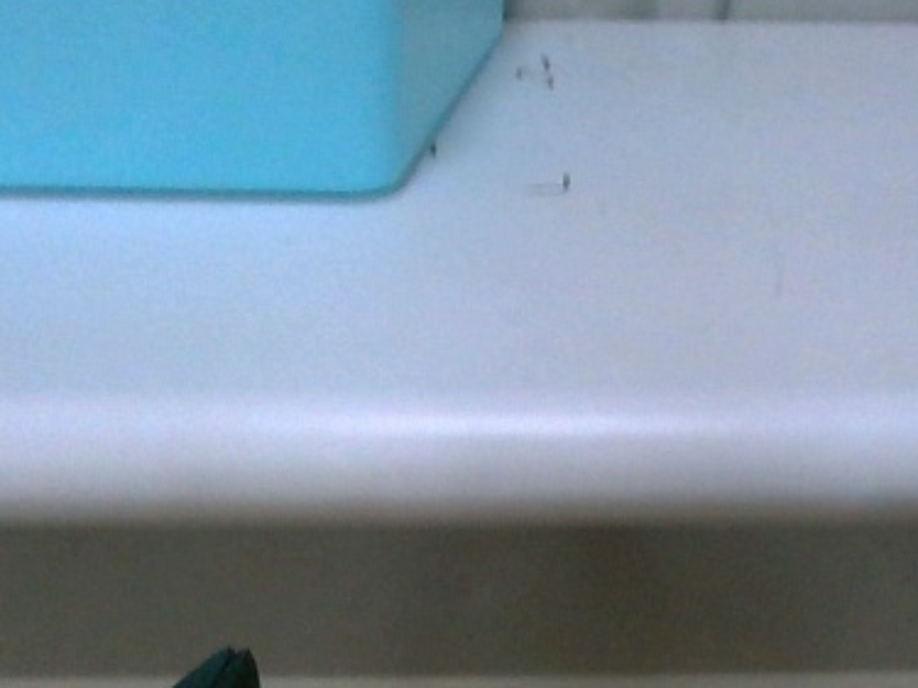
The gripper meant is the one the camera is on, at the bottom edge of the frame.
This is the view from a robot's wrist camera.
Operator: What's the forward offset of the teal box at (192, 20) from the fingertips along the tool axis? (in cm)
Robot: 23.1 centimetres.
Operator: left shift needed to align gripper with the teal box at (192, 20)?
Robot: Yes.
